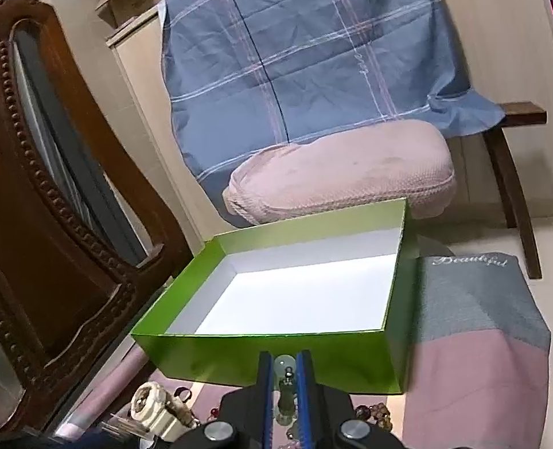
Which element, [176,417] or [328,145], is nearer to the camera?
[176,417]

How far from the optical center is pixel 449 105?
32.70 inches

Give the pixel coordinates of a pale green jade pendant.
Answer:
(285, 387)

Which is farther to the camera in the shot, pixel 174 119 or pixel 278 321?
pixel 174 119

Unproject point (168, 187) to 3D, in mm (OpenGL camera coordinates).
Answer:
(-472, 169, -1497)

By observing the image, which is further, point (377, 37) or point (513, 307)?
point (377, 37)

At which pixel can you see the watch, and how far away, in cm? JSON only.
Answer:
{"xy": [155, 405], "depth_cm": 25.3}

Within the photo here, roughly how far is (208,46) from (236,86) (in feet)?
0.59

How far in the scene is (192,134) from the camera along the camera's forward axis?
1119 millimetres

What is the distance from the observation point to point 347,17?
90.5 cm

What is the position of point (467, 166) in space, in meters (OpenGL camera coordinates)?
(0.624, 0.210, -1.040)

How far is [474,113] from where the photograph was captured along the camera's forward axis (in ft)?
2.47

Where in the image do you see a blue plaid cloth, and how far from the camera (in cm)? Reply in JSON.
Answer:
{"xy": [310, 43], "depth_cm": 97.8}

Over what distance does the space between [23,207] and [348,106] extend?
906 millimetres

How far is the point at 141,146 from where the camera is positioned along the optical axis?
4.544 ft

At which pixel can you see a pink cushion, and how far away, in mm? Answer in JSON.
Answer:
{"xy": [339, 175], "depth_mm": 507}

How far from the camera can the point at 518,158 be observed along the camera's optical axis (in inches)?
37.06

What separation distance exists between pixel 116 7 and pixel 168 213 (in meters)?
1.29

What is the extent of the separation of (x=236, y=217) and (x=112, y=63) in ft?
3.68

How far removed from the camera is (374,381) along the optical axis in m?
0.24

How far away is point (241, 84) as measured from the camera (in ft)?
3.56
